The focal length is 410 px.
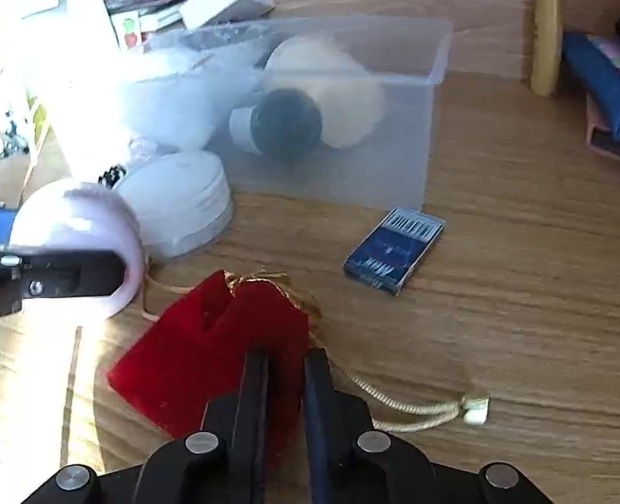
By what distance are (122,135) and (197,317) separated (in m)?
0.170

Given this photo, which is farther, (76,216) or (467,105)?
(467,105)

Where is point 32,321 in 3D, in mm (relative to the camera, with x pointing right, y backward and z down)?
(-140, -174, 35)

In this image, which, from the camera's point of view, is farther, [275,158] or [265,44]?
[265,44]

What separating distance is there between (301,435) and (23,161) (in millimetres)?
405

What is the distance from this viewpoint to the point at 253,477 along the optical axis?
0.223 feet

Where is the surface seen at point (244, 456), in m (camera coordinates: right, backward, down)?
(-0.012, -0.073, 0.040)

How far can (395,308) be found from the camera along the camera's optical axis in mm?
161

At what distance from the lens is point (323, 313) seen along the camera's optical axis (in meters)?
0.163

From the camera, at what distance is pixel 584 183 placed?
0.215 meters

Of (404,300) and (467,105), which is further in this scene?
(467,105)

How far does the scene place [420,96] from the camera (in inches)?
6.32

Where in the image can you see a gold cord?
(415,409)

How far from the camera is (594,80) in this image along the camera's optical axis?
0.743 ft

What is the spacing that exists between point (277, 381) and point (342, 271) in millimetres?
73

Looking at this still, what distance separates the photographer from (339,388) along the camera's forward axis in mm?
136

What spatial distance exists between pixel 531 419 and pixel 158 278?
17.0cm

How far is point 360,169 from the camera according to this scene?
199mm

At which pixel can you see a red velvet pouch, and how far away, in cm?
(214, 351), 12.2 cm
